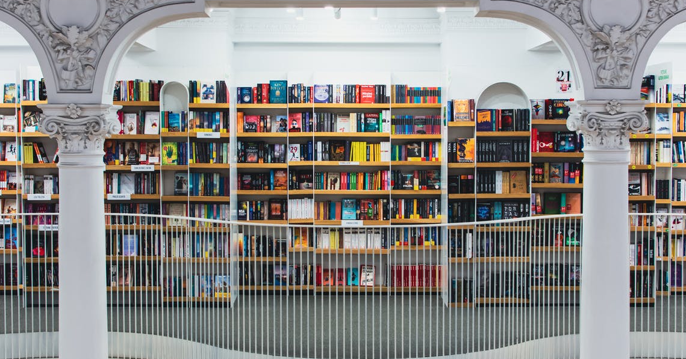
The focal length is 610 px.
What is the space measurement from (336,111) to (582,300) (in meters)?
3.69

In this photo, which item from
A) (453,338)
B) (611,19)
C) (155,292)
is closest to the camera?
(611,19)

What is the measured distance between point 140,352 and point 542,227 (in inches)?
180

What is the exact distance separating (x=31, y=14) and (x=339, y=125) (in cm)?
358

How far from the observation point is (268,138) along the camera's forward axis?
7.13 meters

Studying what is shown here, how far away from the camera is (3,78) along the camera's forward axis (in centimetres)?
728

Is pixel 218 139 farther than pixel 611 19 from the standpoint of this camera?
Yes

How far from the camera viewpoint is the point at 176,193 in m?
6.87

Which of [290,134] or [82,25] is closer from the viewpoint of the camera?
[82,25]

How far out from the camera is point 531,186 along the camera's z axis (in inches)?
267

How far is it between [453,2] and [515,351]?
291cm

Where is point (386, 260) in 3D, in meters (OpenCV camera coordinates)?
(0.52, 0.97, 7.28)

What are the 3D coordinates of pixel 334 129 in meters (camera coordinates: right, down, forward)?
(-0.10, -0.57, 6.97)

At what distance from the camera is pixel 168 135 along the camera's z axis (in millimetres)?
6679

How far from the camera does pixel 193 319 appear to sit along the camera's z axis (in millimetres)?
5757

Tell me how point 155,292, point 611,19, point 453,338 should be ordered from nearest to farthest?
point 611,19
point 453,338
point 155,292

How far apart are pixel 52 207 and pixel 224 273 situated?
2221 millimetres

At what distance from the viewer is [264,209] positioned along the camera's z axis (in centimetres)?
711

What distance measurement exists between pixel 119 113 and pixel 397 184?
3.25 m

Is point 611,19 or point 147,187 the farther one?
point 147,187

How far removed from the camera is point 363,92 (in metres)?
6.91

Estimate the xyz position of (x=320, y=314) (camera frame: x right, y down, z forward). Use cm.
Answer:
(-23, 139, 629)

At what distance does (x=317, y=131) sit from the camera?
22.8 feet
